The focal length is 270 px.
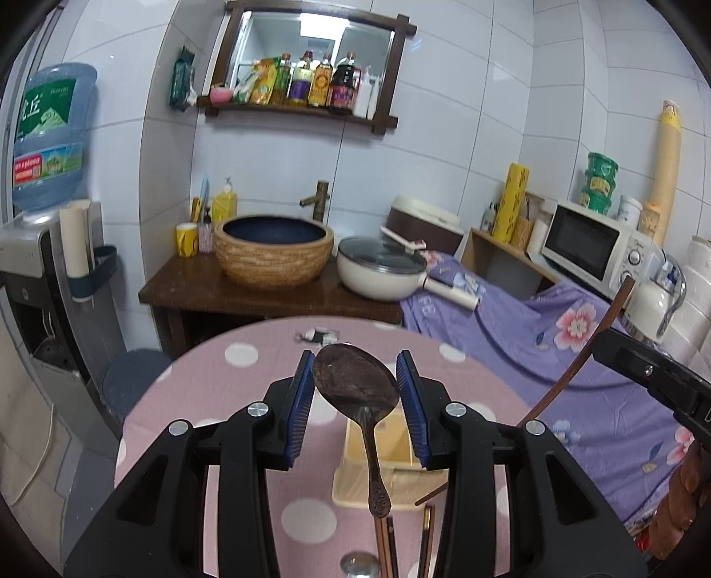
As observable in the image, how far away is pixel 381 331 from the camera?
68.0cm

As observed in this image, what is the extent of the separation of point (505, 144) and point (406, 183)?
58.7 centimetres

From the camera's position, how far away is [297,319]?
0.661 m

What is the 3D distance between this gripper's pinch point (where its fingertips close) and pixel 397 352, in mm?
507

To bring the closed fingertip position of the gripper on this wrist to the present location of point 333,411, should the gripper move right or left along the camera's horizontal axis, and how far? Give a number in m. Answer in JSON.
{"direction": "left", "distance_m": 0.037}

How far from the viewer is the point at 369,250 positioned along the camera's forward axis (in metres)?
0.833

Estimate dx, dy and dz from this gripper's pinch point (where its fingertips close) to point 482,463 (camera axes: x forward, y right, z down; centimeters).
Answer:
(-7.6, 3.3, 1.1)

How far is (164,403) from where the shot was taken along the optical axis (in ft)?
1.145

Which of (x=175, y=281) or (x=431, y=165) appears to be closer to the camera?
(x=175, y=281)

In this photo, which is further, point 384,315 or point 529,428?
point 384,315

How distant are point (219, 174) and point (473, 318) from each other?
1052 millimetres

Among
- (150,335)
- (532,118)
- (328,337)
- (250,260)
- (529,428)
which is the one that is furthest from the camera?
(532,118)

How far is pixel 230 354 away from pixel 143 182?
0.545m

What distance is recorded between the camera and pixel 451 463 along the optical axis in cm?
6.5

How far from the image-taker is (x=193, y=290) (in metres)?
0.679

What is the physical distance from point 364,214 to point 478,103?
2.513 ft

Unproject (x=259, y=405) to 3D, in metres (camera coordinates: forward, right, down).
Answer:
(0.079, -0.031, 0.039)

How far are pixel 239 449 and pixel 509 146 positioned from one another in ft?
4.874

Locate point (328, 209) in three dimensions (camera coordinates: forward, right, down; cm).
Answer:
(107.9, -10.9, -31.4)

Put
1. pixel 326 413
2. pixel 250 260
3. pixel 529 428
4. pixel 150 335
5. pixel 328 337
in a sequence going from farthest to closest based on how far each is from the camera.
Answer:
pixel 150 335, pixel 250 260, pixel 328 337, pixel 326 413, pixel 529 428

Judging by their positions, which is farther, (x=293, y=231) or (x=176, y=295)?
(x=293, y=231)

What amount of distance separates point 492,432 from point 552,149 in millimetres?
1356

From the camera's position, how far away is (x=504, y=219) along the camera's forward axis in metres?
1.061

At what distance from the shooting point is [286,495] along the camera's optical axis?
0.280 metres

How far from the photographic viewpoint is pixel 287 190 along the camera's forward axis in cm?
101.0

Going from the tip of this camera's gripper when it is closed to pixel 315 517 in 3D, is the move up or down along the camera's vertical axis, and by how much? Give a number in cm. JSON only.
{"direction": "down", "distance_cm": 26.4}

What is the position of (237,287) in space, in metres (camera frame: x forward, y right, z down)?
(0.739, -0.341, 0.003)
